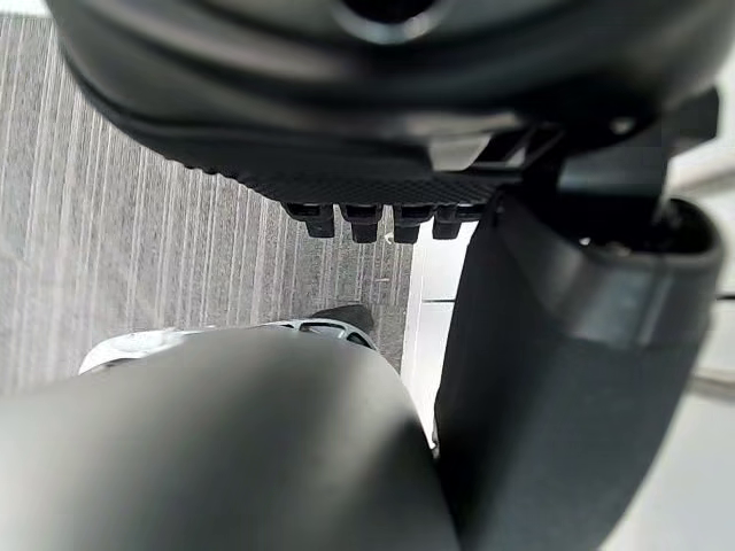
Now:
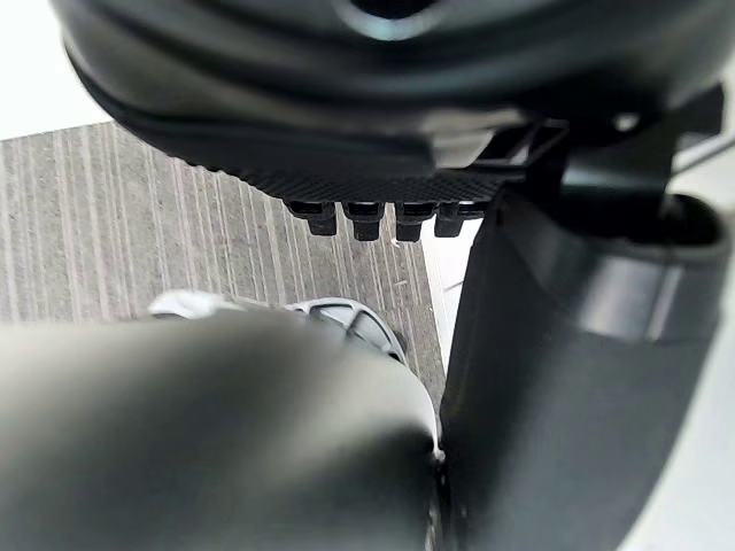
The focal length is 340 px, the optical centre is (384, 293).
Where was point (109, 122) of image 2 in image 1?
hidden
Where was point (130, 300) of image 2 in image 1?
[96, 221]
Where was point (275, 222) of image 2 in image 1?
hidden
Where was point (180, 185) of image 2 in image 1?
hidden
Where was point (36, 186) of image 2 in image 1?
[20, 70]
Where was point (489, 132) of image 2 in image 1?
on the gripper
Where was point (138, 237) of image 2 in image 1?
[120, 156]
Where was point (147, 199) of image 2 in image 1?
hidden
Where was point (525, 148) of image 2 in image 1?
on the gripper
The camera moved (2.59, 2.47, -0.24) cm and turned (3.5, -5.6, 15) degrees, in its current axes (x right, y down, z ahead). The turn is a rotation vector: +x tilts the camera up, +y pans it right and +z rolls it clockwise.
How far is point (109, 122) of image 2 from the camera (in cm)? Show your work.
Match in image 1: hidden, so can't triangulate
Depth ≈ 62.5 cm
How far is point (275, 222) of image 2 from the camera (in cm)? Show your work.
Match in image 1: hidden, so can't triangulate
Depth ≈ 62.7 cm
